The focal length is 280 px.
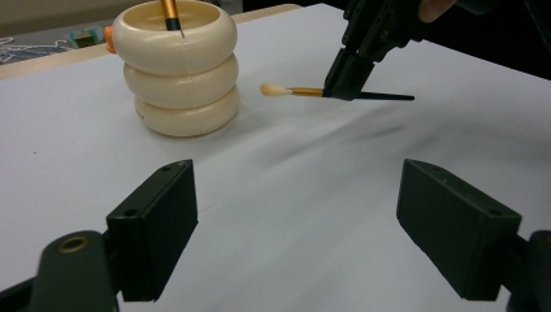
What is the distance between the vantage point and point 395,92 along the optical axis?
356 mm

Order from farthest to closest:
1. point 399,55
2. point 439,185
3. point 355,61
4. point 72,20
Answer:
1. point 72,20
2. point 399,55
3. point 355,61
4. point 439,185

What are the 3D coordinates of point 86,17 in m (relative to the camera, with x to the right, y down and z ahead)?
(-0.877, -0.643, 1.297)

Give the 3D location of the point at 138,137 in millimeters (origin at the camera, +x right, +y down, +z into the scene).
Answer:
(-132, -18, 271)

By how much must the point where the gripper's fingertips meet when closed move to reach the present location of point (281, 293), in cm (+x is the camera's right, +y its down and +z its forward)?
(-0.6, 7.7, 6.1)

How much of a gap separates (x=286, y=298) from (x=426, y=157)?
7.56 inches

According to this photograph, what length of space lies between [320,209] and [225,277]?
3.40 inches

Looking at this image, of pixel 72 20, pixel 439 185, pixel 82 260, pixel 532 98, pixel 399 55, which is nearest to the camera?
pixel 82 260

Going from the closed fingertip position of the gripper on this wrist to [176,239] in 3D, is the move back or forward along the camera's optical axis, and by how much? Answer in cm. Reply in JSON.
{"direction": "back", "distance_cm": 3.3}

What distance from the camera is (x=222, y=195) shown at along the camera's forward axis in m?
0.226

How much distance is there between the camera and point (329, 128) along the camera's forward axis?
29.7 centimetres

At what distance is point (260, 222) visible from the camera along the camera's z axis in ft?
0.687

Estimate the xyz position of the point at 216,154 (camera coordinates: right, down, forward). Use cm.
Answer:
(-5.4, -0.2, 26.0)

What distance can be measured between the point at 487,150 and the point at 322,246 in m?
0.215

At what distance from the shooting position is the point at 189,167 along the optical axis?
3.61 inches

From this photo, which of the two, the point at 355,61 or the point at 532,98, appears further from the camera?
the point at 532,98

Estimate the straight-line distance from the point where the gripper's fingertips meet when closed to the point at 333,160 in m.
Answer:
0.155

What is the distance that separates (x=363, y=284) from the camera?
0.181 m

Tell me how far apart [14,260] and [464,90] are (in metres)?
0.482

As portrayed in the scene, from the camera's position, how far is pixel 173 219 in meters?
0.079

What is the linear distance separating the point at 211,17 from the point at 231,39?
0.144 ft

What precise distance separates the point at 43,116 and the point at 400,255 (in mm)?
355

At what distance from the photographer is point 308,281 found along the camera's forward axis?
0.180 m

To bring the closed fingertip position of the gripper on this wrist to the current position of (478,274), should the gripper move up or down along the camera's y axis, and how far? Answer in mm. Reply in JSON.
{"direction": "down", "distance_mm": 23}

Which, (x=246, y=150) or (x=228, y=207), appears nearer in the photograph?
(x=228, y=207)

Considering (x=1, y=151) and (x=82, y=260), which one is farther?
(x=1, y=151)

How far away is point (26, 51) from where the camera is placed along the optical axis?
170.2 cm
